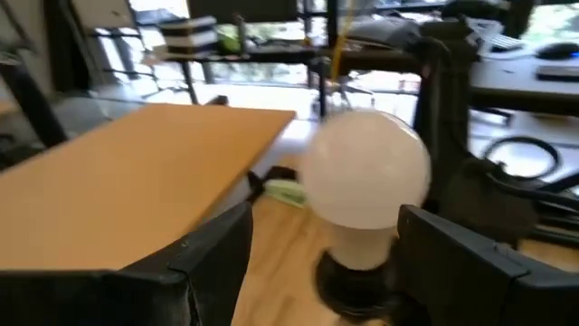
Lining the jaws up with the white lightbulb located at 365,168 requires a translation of 0.9 inches right and 0.3 inches up.
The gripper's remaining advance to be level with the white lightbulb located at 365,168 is 1.2 inches.
